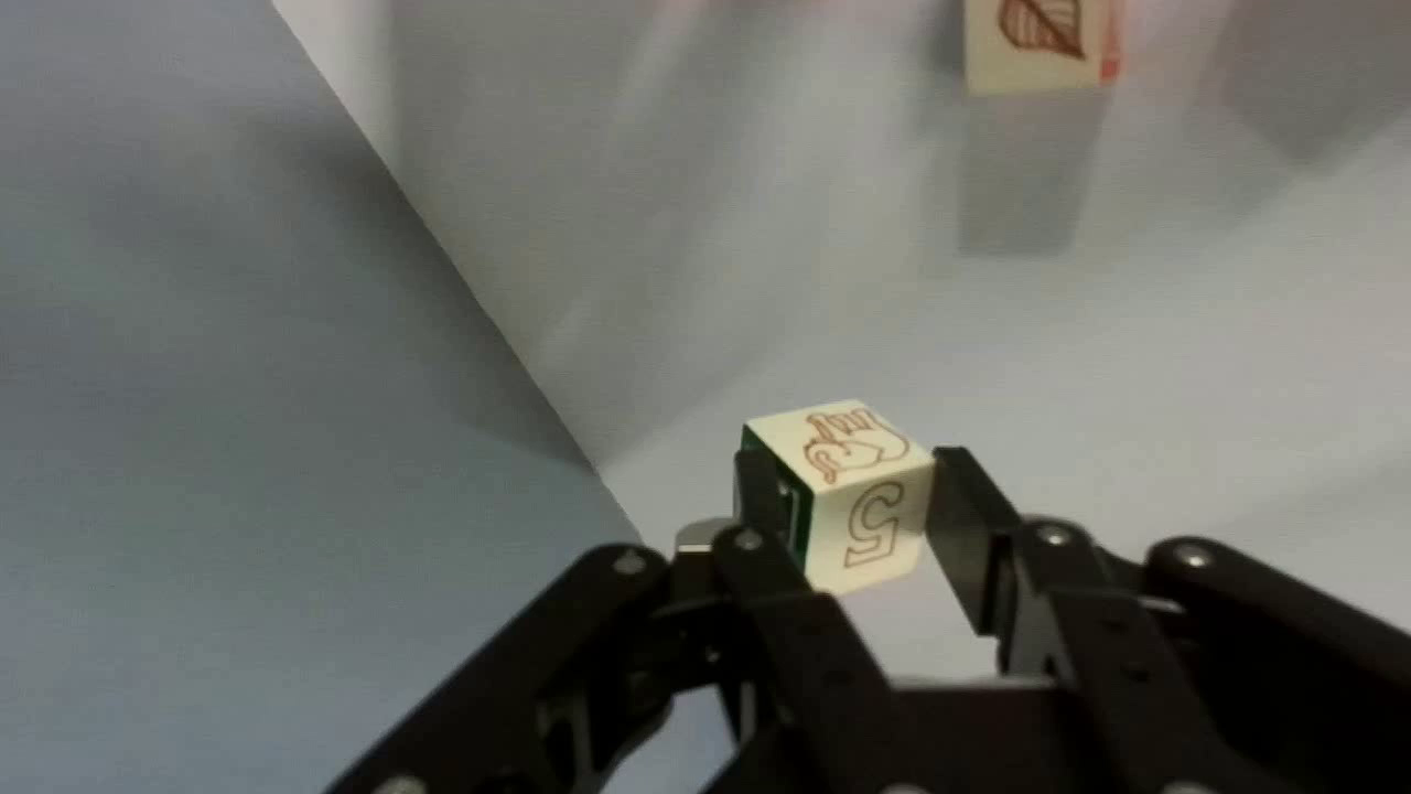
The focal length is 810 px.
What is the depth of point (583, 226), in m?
0.333
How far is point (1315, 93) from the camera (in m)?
0.189
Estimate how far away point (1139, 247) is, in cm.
22.2
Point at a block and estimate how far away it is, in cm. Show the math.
Position in the image: (854, 470)
Edge pixels: (815, 406), (896, 577)
Apparent span = sqrt((896 - 815)**2 + (577 - 406)**2) = 189 px
Real span ~ 3.9 cm
Distance from the camera = focal length * real span / apparent span = 810 * 3.9 / 189 = 16.7 cm
